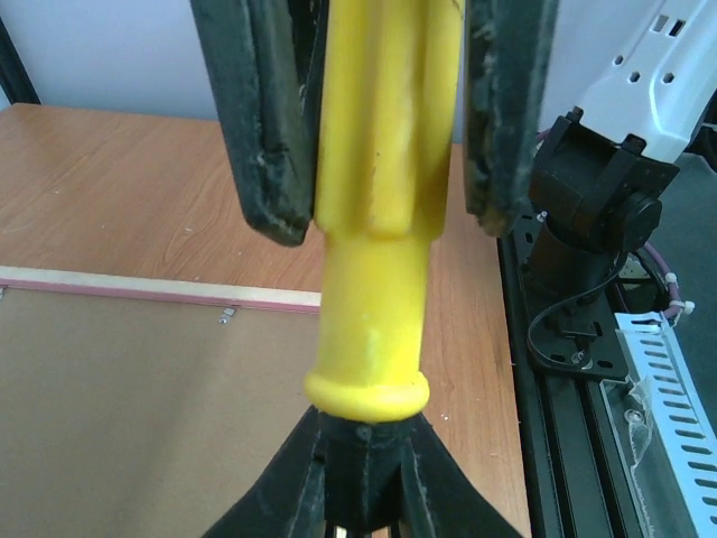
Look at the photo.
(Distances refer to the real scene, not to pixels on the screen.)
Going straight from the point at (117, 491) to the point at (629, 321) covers 0.40 metres.
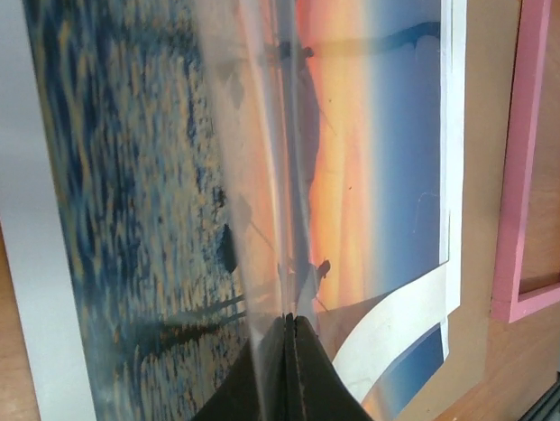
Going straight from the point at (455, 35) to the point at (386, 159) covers 0.14 metres.
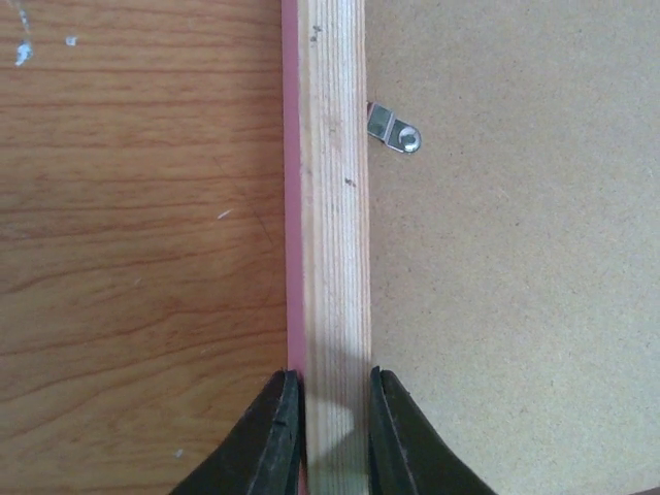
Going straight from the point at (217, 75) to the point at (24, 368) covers 0.08 metres.
